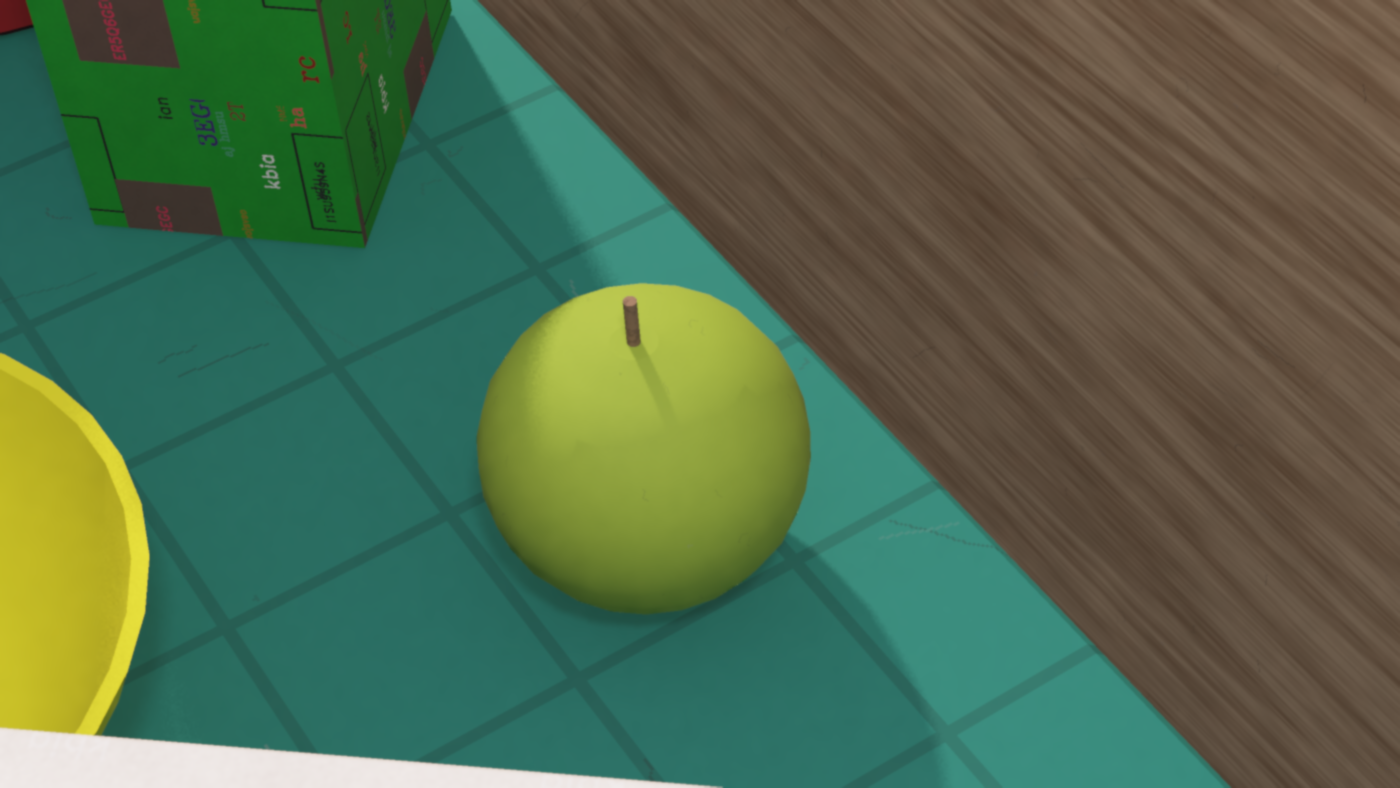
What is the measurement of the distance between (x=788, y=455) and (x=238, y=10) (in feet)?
0.473

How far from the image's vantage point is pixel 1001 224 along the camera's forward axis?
95.6 cm

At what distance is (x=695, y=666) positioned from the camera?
47.2 cm

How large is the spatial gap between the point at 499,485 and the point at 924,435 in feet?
2.152

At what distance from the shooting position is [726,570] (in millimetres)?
455

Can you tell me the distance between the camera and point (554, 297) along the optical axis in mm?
537

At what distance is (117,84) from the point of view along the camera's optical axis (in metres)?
0.525

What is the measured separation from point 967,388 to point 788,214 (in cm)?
12.8

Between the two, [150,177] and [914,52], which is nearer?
[150,177]

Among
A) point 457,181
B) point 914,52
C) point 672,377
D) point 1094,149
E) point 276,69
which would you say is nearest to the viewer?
point 672,377

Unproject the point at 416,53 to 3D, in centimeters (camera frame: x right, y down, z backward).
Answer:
(-6.3, -7.5, -57.4)

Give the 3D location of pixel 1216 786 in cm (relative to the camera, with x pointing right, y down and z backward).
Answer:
(8.9, 6.8, -44.9)

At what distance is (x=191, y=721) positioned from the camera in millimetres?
469

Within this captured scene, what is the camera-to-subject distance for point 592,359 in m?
0.449

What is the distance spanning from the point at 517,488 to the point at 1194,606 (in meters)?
0.554

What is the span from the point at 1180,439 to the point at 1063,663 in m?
0.457

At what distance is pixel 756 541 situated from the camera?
456mm

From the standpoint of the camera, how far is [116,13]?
51.1 cm

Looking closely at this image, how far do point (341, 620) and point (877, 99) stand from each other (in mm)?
555

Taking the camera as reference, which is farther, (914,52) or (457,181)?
(914,52)

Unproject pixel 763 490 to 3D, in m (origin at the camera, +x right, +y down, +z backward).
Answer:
(0.011, 0.017, -0.451)

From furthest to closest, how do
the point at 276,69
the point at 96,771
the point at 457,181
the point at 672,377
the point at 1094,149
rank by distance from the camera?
the point at 1094,149 > the point at 457,181 > the point at 276,69 > the point at 672,377 > the point at 96,771
